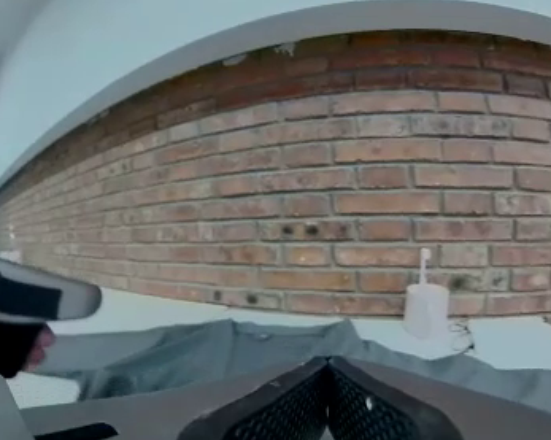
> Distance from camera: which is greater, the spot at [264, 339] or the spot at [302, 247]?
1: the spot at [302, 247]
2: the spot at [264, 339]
1: the spot at [302, 247]
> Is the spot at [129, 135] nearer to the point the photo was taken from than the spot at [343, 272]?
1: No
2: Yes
1: No
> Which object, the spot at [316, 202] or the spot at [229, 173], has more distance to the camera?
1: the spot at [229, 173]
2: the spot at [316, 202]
1: the spot at [229, 173]
